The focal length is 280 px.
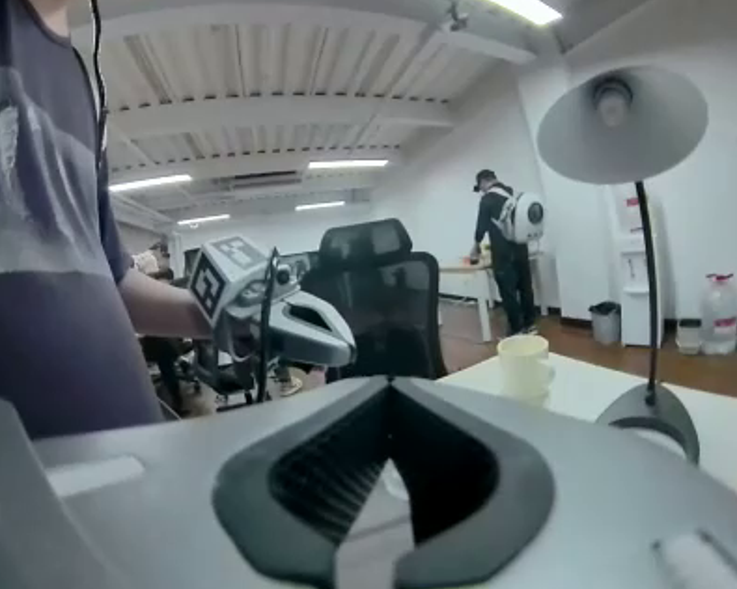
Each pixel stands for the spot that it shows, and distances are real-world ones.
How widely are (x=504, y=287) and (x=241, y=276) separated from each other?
236.0 centimetres

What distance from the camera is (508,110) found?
2.291 meters

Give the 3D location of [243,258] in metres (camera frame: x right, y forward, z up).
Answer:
(-0.130, 0.282, 0.035)

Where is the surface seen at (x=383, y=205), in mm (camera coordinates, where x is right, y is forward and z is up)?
(257, 4909, 1602)

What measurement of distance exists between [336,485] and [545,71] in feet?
9.700

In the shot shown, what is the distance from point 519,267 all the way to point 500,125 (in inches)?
63.07

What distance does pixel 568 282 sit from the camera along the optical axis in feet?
6.790

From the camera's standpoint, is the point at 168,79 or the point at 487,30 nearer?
the point at 487,30

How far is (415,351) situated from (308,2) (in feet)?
6.597

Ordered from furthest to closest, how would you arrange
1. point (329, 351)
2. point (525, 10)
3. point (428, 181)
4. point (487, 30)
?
point (428, 181) → point (487, 30) → point (525, 10) → point (329, 351)

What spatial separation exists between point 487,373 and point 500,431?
0.539 m

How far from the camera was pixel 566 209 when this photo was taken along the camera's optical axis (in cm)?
195.0

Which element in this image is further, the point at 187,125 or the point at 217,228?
the point at 217,228

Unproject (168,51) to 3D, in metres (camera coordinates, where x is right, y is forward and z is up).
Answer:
(-1.789, 1.581, 1.942)

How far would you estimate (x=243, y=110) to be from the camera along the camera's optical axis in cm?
248.2

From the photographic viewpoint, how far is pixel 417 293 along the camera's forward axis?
2.783ft

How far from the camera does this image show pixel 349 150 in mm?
4106

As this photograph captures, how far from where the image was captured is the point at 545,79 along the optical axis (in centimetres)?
169.6

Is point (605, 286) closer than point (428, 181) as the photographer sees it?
Yes

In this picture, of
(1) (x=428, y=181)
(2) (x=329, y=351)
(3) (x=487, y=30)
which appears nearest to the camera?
(2) (x=329, y=351)

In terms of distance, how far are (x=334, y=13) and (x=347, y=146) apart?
284.7cm

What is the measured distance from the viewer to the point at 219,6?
1031 millimetres

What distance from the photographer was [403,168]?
4272mm
